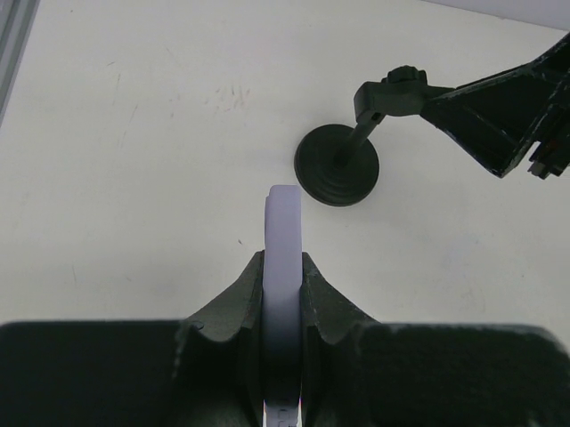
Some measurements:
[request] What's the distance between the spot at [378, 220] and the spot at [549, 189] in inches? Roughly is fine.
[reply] 11
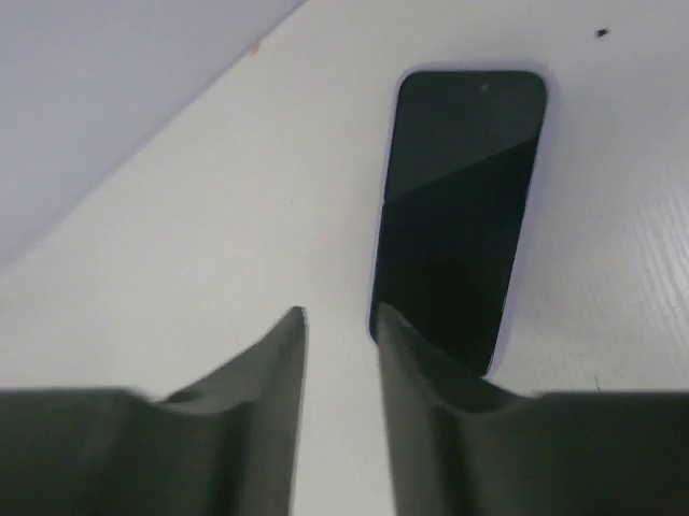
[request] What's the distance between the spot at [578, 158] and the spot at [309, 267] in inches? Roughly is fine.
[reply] 6
